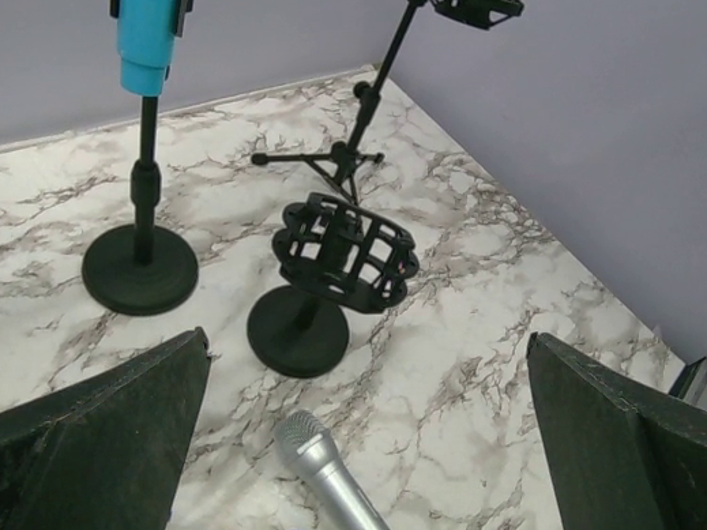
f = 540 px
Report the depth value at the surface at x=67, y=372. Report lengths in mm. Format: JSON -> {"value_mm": 484}
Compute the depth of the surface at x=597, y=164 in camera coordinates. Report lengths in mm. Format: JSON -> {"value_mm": 785}
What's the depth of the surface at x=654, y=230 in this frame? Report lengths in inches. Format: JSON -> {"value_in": 29.9}
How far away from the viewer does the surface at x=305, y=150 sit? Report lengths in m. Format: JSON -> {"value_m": 0.767}
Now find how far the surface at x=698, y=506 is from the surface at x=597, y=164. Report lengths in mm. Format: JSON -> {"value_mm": 811}
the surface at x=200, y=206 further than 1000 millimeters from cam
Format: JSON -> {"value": false}
